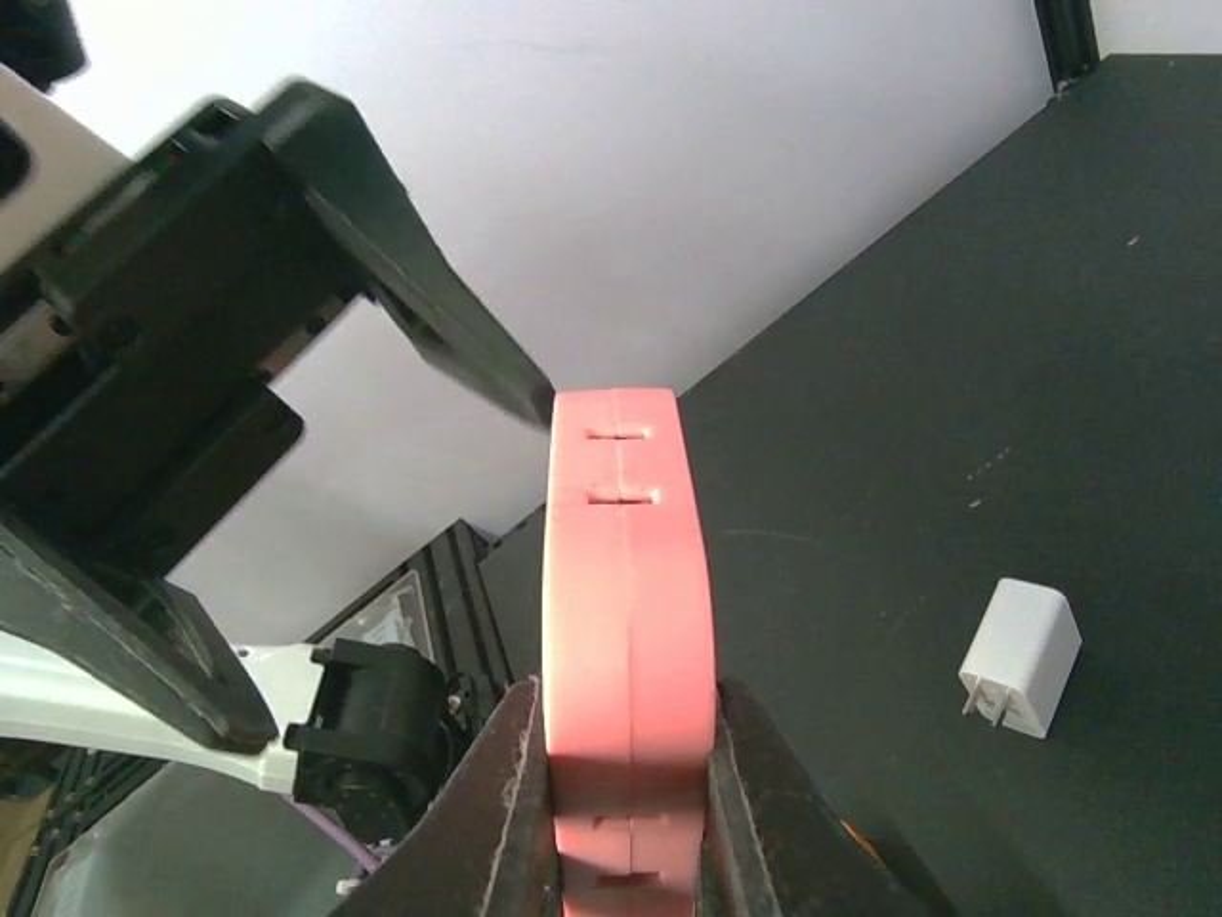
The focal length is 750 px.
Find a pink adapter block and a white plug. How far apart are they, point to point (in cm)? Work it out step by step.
Pink adapter block: at (631, 669), depth ~ 7.1 cm
White plug: at (1020, 658), depth ~ 31.3 cm
Gap across the image ~ 18.5 cm
Depth gap = 31.3 - 7.1 = 24.2 cm
Straight-line distance = sqrt(gap across the image**2 + depth gap**2) = sqrt(18.5**2 + 24.2**2) = 30.5 cm
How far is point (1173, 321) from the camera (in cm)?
43.5
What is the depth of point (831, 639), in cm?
42.5
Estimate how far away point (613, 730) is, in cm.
7.1
